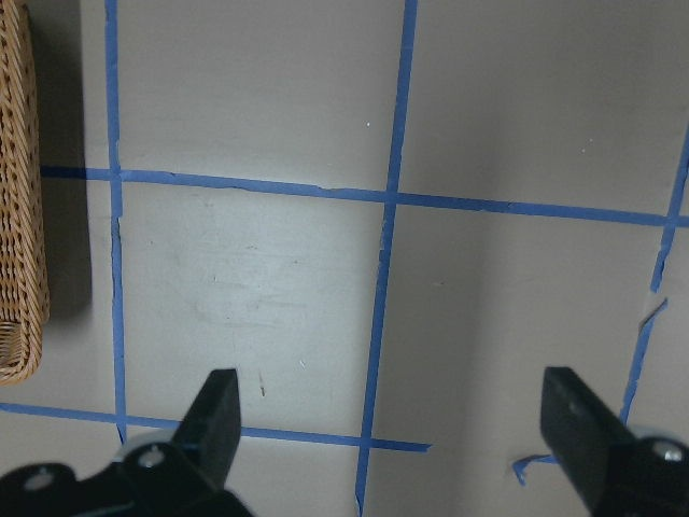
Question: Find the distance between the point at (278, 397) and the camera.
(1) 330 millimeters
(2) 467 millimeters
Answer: (2) 467 millimeters

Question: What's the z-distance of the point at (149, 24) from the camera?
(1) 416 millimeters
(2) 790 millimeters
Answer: (1) 416 millimeters

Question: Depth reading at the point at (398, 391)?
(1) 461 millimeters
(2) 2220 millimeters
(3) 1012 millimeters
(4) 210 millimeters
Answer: (1) 461 millimeters

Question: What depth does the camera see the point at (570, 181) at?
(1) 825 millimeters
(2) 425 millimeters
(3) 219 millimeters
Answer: (2) 425 millimeters

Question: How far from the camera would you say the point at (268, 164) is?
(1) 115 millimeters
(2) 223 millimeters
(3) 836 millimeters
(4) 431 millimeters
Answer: (4) 431 millimeters

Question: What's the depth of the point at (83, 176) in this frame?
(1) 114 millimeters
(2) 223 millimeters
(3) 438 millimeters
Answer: (3) 438 millimeters

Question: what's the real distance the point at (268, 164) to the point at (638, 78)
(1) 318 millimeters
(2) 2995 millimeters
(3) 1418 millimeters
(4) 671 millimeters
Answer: (1) 318 millimeters

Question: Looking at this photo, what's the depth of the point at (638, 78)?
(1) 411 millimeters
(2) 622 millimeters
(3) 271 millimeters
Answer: (1) 411 millimeters

